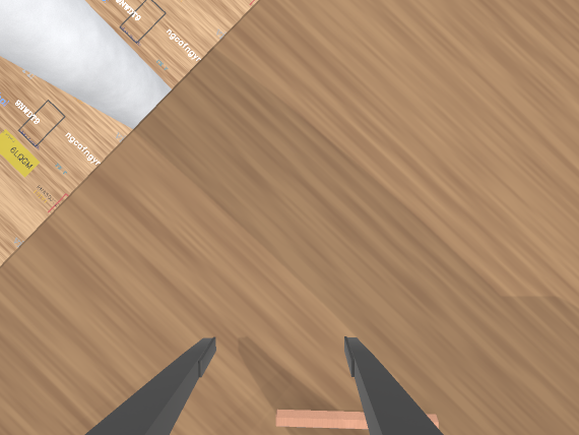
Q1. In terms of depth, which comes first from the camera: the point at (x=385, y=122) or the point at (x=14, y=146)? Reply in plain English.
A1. That's the point at (x=385, y=122).

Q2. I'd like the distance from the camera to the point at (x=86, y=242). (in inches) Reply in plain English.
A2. About 8.0 in.

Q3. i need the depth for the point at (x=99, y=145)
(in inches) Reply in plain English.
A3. Roughly 32.3 in from the viewpoint.

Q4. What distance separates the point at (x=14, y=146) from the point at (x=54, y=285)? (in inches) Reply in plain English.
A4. About 31.6 in apart.

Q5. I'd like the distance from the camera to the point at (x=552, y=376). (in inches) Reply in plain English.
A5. I'd say 7.6 in.

